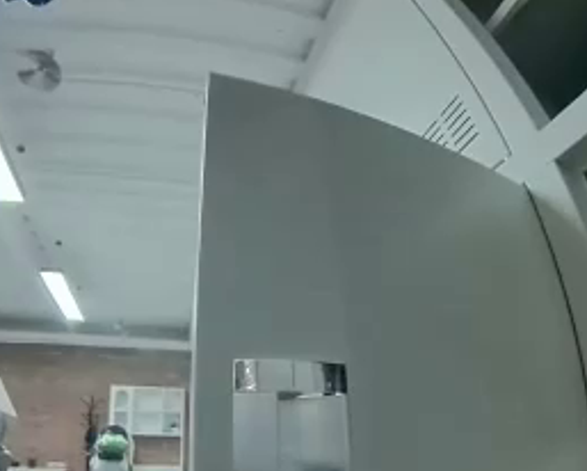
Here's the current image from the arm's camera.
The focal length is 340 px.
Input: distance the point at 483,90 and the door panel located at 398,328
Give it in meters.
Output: 0.303 m or so.
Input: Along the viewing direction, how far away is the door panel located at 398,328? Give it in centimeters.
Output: Roughly 13.0 cm from the viewpoint.
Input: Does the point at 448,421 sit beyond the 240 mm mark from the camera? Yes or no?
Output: no
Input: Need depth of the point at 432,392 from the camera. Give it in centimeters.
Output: About 12.4 cm.
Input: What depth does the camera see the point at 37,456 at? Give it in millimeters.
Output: Looks like 3131 mm.
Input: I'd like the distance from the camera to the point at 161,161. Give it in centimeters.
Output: 224.3 cm or so.
